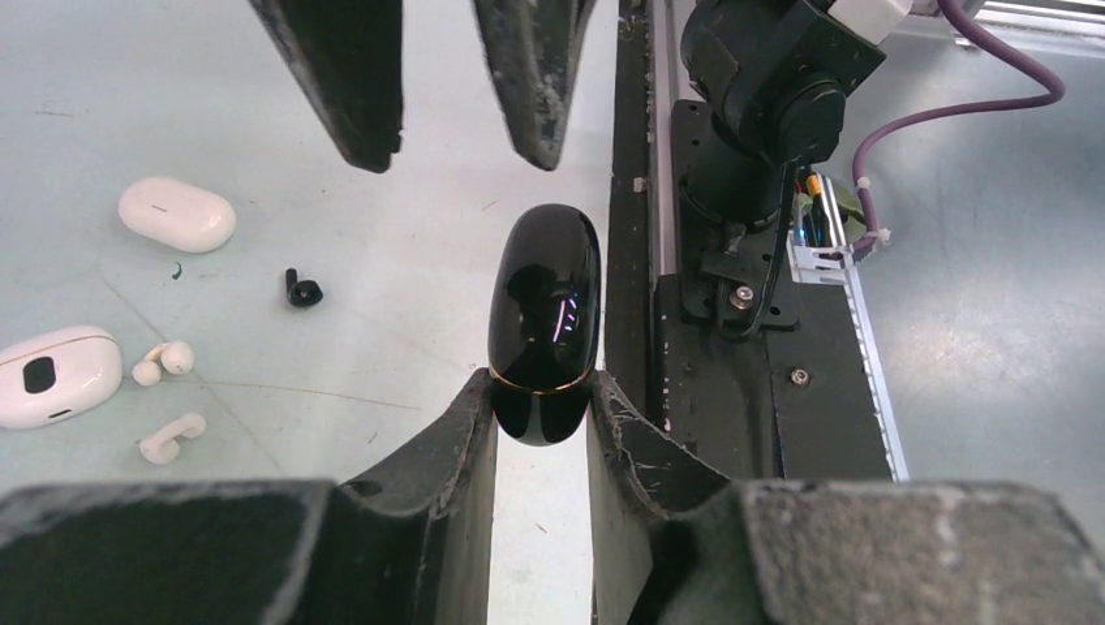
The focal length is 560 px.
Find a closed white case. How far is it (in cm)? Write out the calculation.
Pixel: (176, 212)
Opposite edges: (122, 195), (232, 234)
Apparent size = √((232 − 122)² + (234 − 195)²) = 117 px
Actual size ≈ 6.6 cm
Distance from the camera = focal length × actual size / apparent size = 560 × 6.6 / 117 = 31.6 cm
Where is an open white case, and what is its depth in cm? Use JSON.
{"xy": [52, 375], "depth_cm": 26.0}
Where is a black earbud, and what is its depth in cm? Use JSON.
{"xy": [302, 291], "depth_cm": 31.3}
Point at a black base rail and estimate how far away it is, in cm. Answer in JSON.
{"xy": [730, 392], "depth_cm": 30.7}
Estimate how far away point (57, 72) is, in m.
0.406
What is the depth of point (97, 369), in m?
0.268
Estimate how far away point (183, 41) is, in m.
0.437
